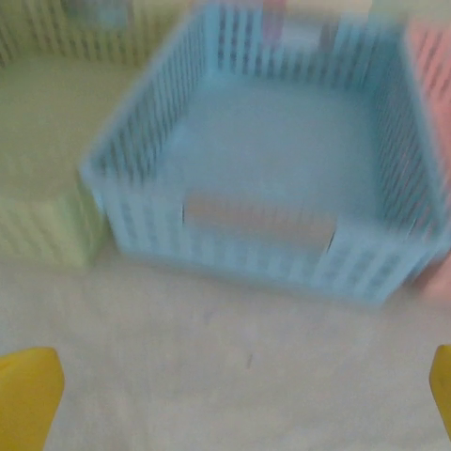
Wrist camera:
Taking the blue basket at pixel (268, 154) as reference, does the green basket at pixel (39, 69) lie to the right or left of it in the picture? Left
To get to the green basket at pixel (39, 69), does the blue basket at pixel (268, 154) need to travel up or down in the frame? Up
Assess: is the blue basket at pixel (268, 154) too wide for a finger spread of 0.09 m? Yes
